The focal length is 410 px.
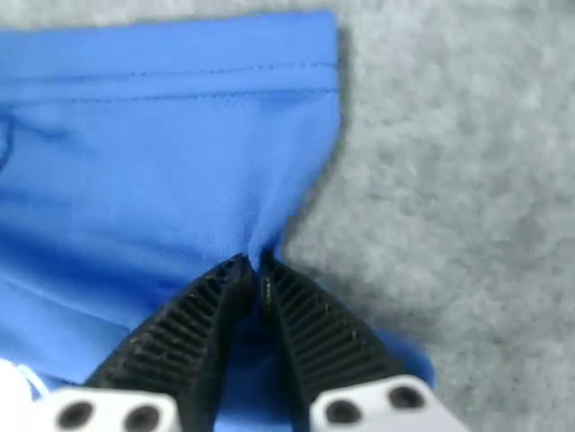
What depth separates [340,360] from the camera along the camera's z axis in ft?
0.29

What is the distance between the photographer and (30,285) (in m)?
0.12

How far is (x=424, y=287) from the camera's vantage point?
0.12m

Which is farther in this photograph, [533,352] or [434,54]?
[533,352]

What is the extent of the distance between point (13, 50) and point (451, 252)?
13.5 cm

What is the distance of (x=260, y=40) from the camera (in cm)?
10.3

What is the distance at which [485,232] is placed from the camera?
116 millimetres

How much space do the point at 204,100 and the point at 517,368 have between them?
0.13 metres

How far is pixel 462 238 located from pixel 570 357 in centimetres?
5.8

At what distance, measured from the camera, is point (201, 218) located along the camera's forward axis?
0.12 meters

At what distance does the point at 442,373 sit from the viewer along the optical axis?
134 millimetres

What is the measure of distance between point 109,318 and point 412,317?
9.3cm

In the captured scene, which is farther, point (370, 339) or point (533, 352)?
point (533, 352)

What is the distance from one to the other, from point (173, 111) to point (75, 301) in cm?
6.5

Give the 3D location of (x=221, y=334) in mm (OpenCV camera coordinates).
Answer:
(-15, 31, 102)

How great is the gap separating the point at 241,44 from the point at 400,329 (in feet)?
0.32

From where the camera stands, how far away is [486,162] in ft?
0.36

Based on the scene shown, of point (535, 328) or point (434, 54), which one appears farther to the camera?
point (535, 328)

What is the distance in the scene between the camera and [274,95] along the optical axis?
4.24 inches

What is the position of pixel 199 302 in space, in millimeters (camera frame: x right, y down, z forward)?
(-21, 23, 104)

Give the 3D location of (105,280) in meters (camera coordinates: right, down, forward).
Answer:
(-0.055, 0.022, 0.128)
